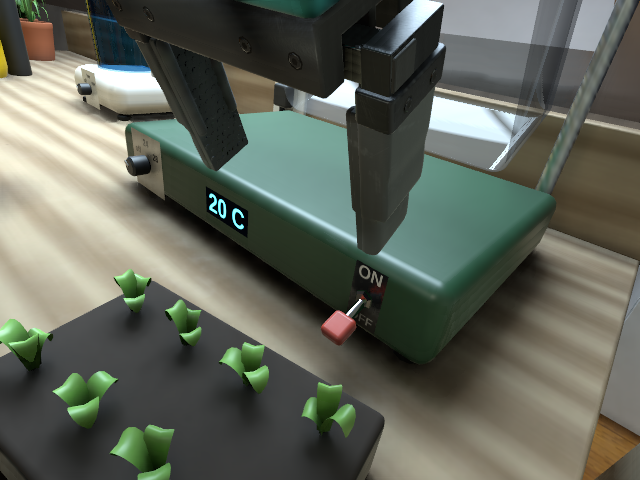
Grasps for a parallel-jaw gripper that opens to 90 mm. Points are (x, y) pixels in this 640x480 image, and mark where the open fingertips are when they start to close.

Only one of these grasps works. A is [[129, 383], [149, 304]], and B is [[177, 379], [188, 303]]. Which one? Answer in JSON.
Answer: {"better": "B", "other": "slips"}

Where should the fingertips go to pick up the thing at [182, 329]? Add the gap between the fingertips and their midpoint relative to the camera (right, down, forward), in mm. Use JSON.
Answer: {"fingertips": [[154, 355], [216, 317]], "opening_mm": 35, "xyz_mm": [-66, 47, 186]}

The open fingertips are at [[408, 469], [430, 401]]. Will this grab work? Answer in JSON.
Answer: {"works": false, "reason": "misses"}

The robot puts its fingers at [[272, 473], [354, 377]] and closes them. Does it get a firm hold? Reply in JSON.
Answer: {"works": true}

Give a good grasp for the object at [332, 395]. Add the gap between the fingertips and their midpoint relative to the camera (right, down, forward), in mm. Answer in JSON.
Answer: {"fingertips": [[302, 459], [348, 396]], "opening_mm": 35, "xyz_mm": [3, 76, 153]}

